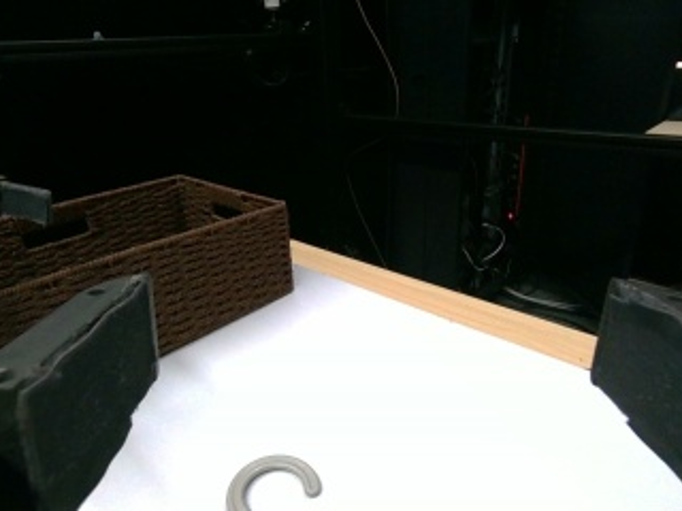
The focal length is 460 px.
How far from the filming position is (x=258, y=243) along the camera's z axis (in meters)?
0.545

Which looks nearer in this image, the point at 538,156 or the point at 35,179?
the point at 35,179

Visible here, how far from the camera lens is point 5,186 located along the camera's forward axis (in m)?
0.326

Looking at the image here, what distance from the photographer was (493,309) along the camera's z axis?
1.896 ft

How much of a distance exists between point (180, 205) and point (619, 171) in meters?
1.305

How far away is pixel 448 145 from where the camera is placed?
149.2 centimetres

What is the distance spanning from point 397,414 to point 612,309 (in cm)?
33.1

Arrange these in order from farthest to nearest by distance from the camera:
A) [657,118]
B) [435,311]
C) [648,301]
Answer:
[657,118] > [435,311] > [648,301]

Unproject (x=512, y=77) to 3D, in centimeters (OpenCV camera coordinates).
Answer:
(58.7, -61.1, 160.0)

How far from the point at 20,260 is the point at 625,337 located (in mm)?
664

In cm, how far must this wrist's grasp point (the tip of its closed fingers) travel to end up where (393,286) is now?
54.1

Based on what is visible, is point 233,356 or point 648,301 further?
point 233,356

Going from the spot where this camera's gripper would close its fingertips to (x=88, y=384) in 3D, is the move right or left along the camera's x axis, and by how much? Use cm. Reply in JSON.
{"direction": "left", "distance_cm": 4.4}

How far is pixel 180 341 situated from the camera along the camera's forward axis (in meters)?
0.494

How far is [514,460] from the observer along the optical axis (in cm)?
34.6

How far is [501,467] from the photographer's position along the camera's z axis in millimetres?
341

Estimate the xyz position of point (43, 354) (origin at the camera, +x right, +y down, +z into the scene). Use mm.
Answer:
(-42, 14, 63)

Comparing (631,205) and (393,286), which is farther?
(631,205)

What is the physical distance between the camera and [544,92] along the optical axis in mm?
1569

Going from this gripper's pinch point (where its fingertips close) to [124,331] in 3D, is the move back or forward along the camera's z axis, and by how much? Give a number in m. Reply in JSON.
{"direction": "back", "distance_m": 0.032}

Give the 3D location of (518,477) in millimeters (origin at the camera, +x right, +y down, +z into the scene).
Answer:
(126, 159, 332)

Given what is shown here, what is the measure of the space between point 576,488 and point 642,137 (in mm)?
917

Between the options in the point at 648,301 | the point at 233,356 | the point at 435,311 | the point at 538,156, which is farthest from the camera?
the point at 538,156

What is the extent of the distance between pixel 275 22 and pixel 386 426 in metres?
1.158

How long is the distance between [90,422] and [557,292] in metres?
1.952

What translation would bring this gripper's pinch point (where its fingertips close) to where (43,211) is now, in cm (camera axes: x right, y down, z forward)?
(-22.2, -3.8, 21.6)

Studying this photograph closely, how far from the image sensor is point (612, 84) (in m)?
1.391
